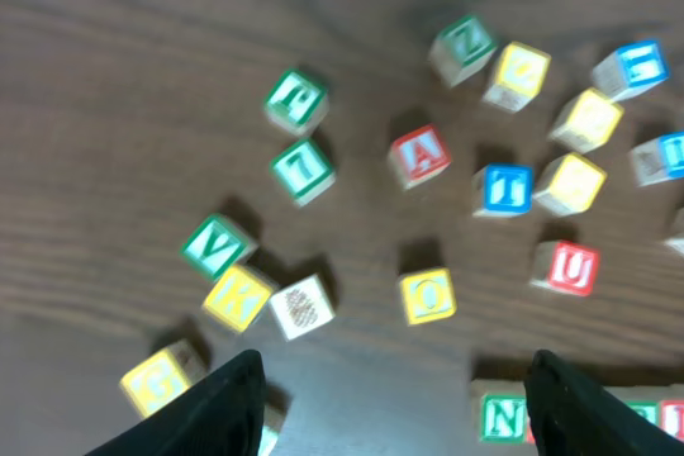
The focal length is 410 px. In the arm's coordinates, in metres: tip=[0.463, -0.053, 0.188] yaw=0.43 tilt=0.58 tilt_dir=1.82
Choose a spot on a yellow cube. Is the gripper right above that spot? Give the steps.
Yellow cube: pixel (428, 297)
Spot straight below the gripper: (358, 306)
Offset right in the image ≈ 0.043 m
Offset up in the image ≈ 0.008 m
Image right, in the arm's axes = (cos(yaw), sin(yaw)) = (cos(0.43), sin(0.43)) = (0.909, 0.417)
Image up, in the arm's axes = (-sin(yaw), cos(yaw)) = (-0.417, 0.909)
Move = offset right × image right + offset up × image up = 0.043 × (0.909, 0.417) + 0.008 × (-0.417, 0.909) = (0.036, 0.025) m
Goal = tip + move = (0.463, -0.053) + (0.036, 0.025) = (0.499, -0.028) m
Distance to move = √(0.036² + 0.025²) = 0.044 m
Lined up (within 0.02 m)? 0.044 ≥ 0.02, so no
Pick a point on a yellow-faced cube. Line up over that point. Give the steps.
Yellow-faced cube: pixel (242, 291)
Spot straight below the gripper: (358, 306)
Offset right in the image ≈ -0.072 m
Offset up in the image ≈ 0.011 m
Image right, in the arm's axes = (cos(yaw), sin(yaw)) = (cos(0.43), sin(0.43)) = (0.909, 0.417)
Image up, in the arm's axes = (-sin(yaw), cos(yaw)) = (-0.417, 0.909)
Move = offset right × image right + offset up × image up = -0.072 × (0.909, 0.417) + 0.011 × (-0.417, 0.909) = (-0.070, -0.020) m
Goal = tip + move = (0.463, -0.053) + (-0.070, -0.020) = (0.393, -0.073) m
Distance to move = √((-0.070)² + (-0.020)²) = 0.073 m
Lined up before moving (within 0.02 m)? 0.073 ≥ 0.02, so no
